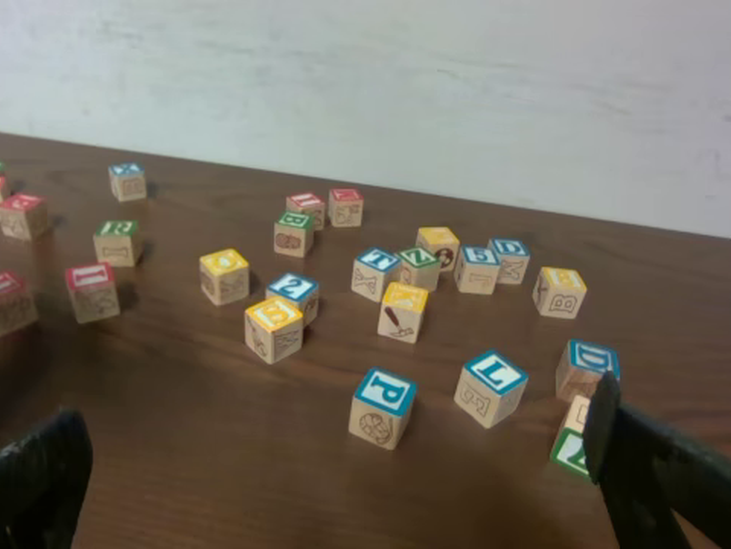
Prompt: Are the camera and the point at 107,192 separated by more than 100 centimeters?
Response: No

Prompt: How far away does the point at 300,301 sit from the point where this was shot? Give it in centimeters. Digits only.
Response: 35.3

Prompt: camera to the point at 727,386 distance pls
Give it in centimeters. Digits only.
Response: 38.1

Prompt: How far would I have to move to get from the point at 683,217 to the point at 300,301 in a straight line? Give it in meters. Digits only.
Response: 0.495

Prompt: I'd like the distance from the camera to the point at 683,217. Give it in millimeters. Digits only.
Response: 601

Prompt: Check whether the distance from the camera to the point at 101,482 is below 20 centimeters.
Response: No

